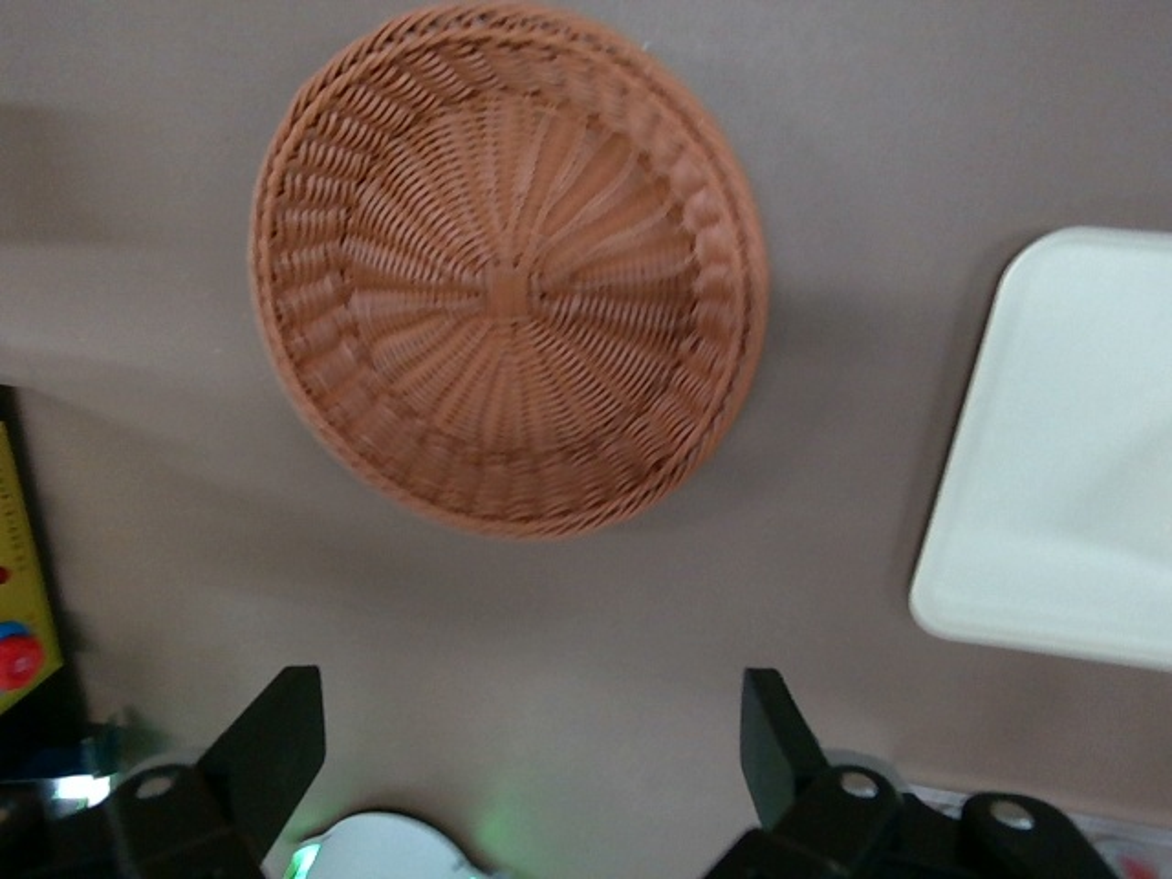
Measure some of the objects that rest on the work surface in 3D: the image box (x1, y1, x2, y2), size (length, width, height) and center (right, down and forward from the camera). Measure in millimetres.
- brown wicker basket: [251, 5, 767, 537]; [280, 280, 59]; [-44, -85, 417] mm

